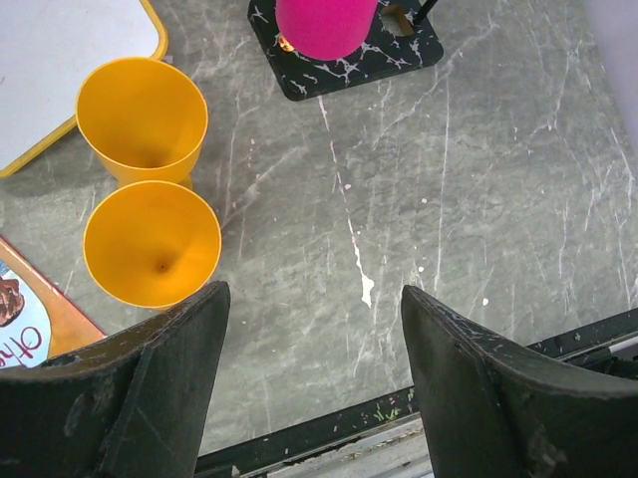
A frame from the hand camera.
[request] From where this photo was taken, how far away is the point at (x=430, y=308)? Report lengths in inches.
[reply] 4.7 in.
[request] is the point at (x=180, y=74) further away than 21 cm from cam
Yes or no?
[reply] Yes.
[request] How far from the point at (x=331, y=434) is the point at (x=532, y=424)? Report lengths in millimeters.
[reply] 410 mm.
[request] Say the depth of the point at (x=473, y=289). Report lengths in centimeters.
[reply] 52.3 cm.
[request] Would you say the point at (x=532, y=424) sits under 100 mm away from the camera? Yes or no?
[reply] Yes.
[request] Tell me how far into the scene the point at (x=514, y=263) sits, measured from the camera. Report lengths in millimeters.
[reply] 557 mm.
